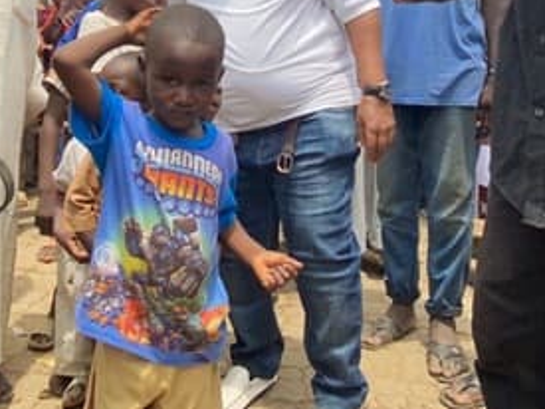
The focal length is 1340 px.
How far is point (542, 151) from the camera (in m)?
2.055
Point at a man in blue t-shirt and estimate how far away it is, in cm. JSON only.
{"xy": [427, 88], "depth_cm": 357.6}
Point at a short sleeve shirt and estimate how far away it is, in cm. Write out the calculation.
Position in the image: (157, 237)
Endpoints: (149, 116), (165, 364)
Apparent size = √((165 - 149)² + (364 - 116)²) = 249 px
Physical size ≈ 48.7 cm
Distance = focal length · physical size / apparent size = 1340 · 48.7 / 249 = 262.1 cm
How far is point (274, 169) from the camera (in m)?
2.991
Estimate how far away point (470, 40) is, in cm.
364.7
